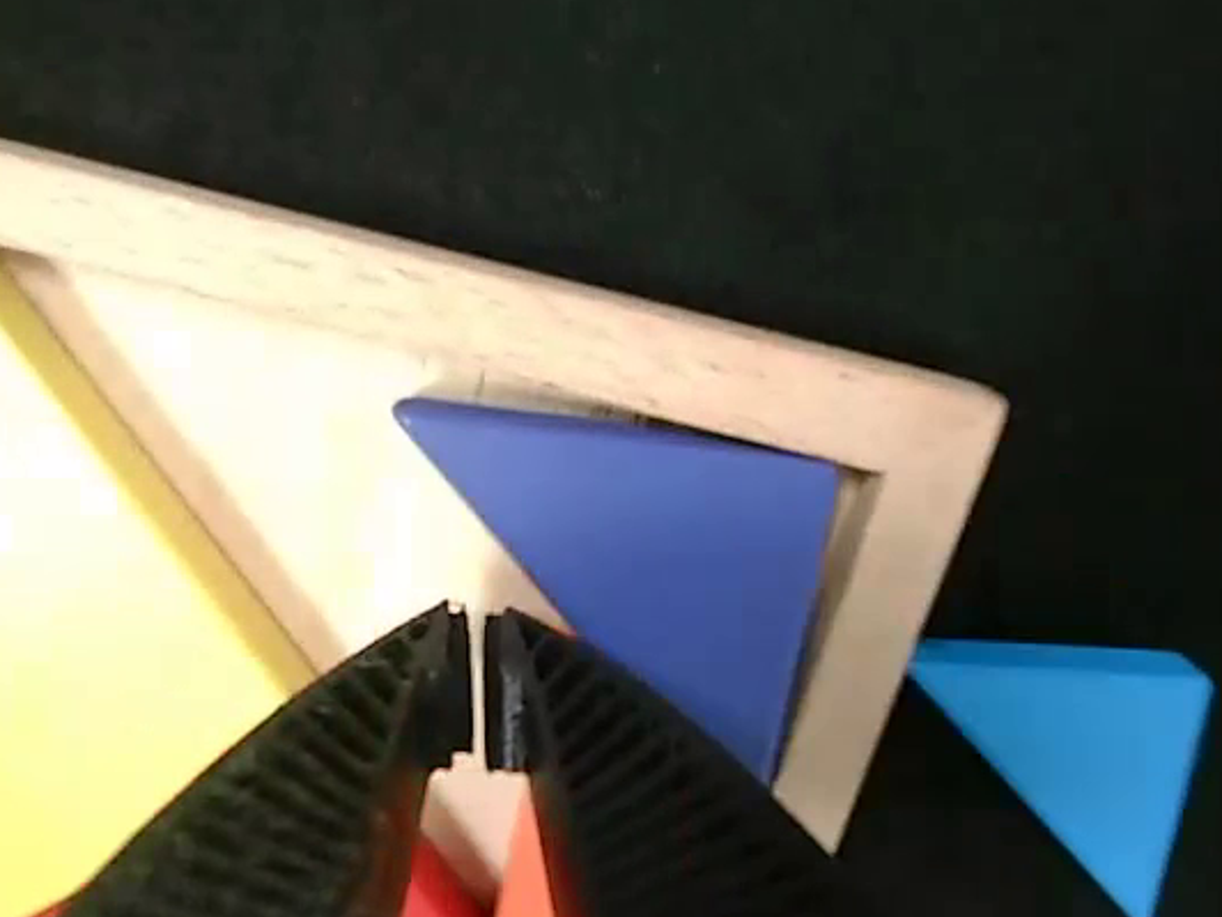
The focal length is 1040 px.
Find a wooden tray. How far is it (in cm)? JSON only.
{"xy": [515, 309], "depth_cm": 10.8}
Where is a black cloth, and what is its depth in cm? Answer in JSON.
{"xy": [515, 79], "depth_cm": 10.7}
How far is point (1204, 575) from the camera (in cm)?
12.0
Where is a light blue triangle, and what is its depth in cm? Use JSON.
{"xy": [1076, 734], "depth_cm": 12.0}
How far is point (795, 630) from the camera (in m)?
0.12
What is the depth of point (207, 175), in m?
0.11
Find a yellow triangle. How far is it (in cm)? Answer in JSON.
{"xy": [51, 656], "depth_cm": 12.6}
